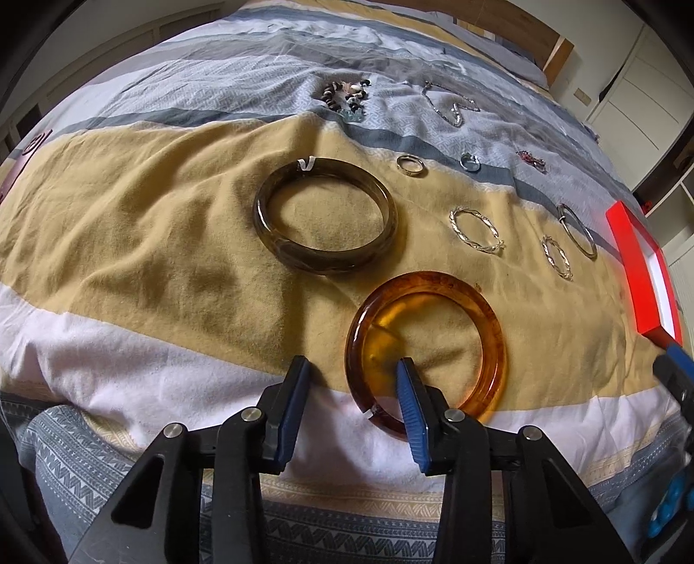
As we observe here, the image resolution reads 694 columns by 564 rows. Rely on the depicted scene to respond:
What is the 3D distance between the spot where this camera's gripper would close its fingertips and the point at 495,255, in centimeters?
10.8

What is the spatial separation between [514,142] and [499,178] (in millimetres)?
142

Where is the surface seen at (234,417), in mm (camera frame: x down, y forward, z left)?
(38, 71, 37)

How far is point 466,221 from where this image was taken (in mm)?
158

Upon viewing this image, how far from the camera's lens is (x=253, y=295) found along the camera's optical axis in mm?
114

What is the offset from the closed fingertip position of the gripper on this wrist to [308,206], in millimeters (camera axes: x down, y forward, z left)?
(-81, 1, 23)

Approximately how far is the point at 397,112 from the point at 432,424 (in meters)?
0.25

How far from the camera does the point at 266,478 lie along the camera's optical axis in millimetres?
82

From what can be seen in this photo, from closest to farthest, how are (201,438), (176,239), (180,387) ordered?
(201,438)
(180,387)
(176,239)

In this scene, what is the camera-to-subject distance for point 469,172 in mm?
186

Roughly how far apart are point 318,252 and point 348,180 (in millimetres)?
57

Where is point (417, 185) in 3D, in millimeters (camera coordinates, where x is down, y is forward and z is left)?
(-72, 163, -43)

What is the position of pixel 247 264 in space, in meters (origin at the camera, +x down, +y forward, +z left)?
(-0.014, 0.118, 0.049)

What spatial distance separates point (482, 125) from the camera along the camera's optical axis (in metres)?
0.25

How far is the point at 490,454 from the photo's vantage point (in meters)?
0.06

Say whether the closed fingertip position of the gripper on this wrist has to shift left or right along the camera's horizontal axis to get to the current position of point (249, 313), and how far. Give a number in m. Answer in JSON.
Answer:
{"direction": "left", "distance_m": 0.045}

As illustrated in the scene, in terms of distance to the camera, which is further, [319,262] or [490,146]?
[490,146]

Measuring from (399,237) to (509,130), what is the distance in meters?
0.30

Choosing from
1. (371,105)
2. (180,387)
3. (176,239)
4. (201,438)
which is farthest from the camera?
(371,105)

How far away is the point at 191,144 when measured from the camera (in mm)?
140

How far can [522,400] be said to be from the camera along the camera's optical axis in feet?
0.36

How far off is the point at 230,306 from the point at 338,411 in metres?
0.06

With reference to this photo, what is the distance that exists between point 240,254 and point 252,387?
0.06m

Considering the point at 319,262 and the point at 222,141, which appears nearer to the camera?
the point at 319,262

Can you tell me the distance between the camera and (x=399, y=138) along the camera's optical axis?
0.18m

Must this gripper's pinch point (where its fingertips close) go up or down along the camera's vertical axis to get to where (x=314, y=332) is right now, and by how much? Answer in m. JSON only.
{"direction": "up", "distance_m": 0.019}
